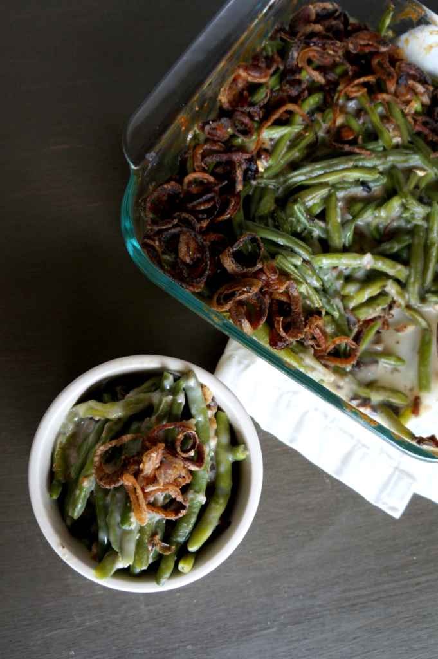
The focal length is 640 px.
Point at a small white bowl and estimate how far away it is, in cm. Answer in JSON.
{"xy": [53, 511], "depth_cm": 28.0}
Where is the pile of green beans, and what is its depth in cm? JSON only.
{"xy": [115, 503], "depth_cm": 27.1}
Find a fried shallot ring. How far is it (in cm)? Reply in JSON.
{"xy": [123, 467], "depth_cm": 26.6}
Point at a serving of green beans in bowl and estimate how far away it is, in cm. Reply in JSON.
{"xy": [145, 473], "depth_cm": 26.0}
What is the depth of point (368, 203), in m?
0.324
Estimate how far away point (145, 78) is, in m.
0.356
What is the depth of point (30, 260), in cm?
33.9
